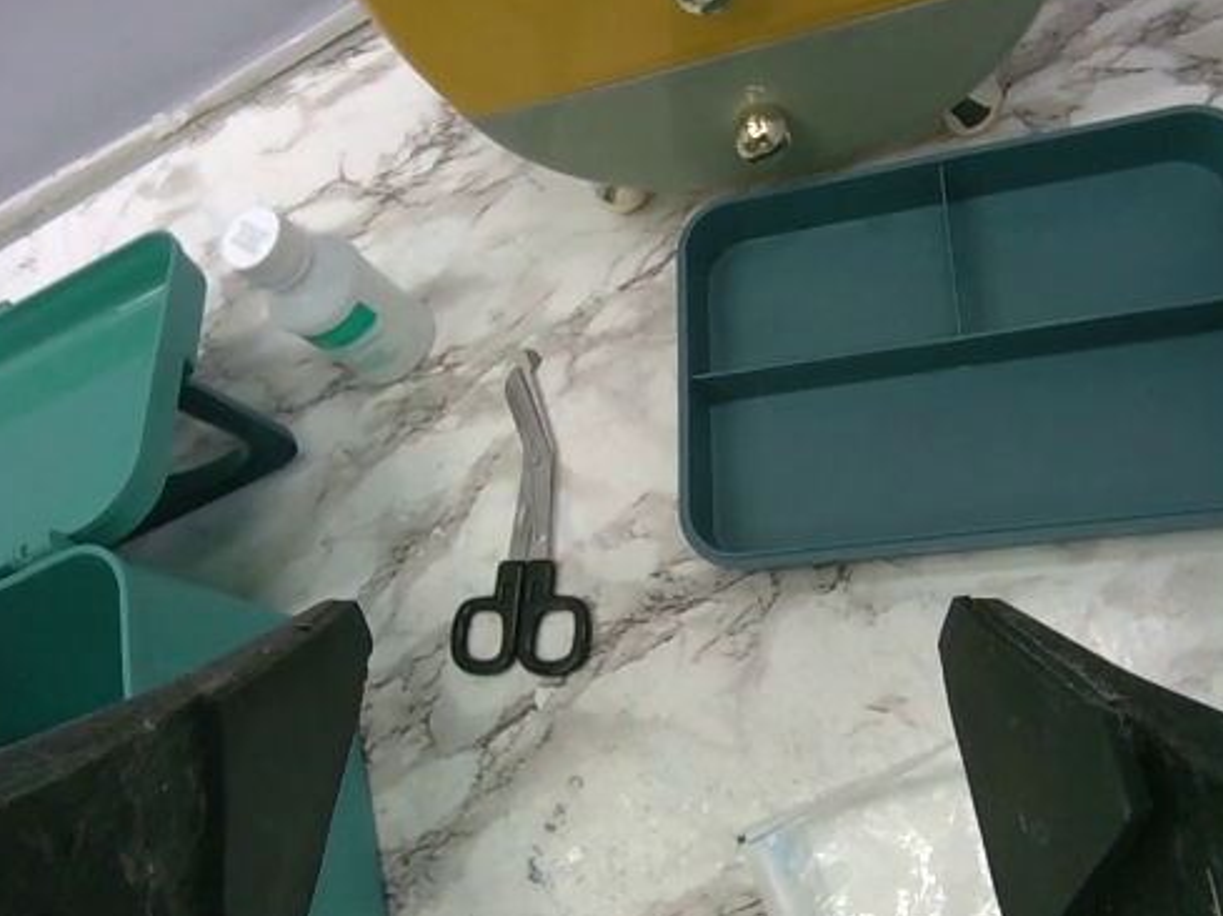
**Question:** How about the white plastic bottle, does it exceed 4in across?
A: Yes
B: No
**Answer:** B: No

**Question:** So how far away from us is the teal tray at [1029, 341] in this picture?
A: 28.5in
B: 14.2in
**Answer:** B: 14.2in

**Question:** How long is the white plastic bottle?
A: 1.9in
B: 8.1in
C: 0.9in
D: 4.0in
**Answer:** D: 4.0in

